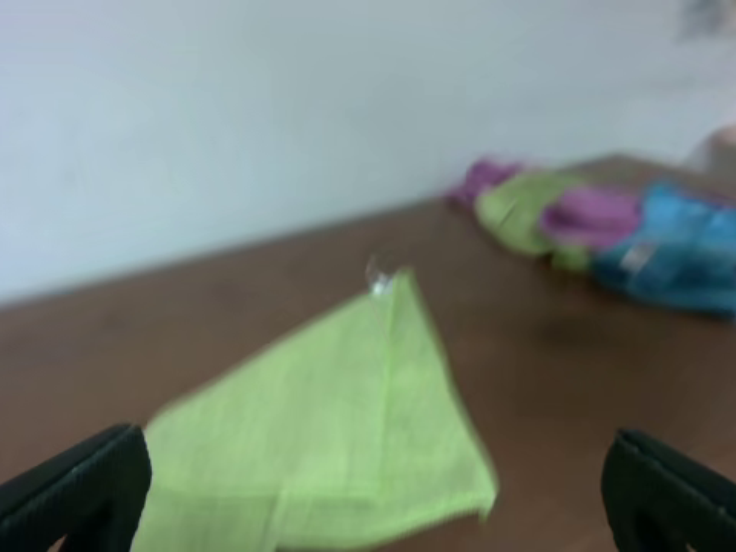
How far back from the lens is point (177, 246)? It's 63.5 centimetres away.
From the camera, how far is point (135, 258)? About 61.3 centimetres from the camera.
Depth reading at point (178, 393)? 40.6 centimetres from the camera.
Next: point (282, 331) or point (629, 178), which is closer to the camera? Closer: point (282, 331)
